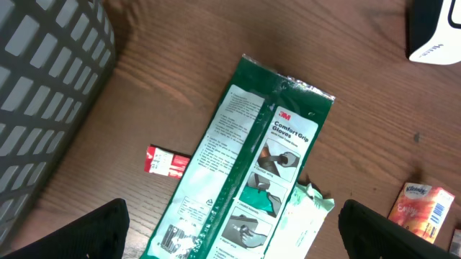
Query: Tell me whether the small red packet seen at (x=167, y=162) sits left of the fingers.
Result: yes
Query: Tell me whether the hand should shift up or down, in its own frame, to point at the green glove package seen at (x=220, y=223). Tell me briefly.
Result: Move down.
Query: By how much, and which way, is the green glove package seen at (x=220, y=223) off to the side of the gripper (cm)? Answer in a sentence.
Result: The left/right displacement of the green glove package seen at (x=220, y=223) relative to the tool tip is 1.4 centimeters to the left.
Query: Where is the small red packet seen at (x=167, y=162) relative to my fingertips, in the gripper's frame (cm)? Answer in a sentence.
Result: Go 8.4 centimeters to the left, 9.9 centimeters down and 18.3 centimeters forward.
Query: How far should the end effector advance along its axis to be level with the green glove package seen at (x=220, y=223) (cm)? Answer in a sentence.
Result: Along the gripper's pointing direction, the green glove package seen at (x=220, y=223) lies ahead of the fingertips by 13.4 centimeters.
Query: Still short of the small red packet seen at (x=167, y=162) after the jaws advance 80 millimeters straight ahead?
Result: yes
